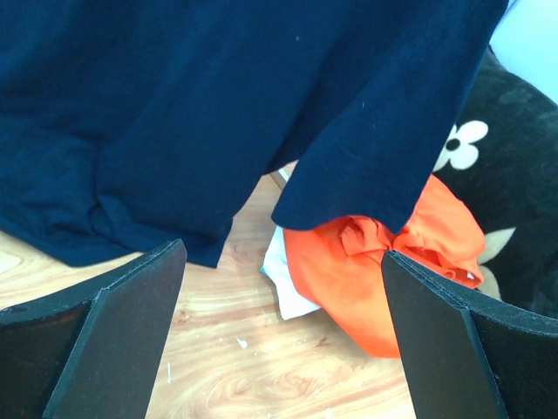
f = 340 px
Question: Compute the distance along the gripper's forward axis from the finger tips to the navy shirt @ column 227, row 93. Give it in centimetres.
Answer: 20.6 cm

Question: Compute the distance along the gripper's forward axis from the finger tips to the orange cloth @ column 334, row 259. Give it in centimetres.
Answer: 15.2 cm

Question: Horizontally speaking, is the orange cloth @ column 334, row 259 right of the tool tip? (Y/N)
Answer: Y

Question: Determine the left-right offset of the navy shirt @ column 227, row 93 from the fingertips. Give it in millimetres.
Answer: Left by 57 mm

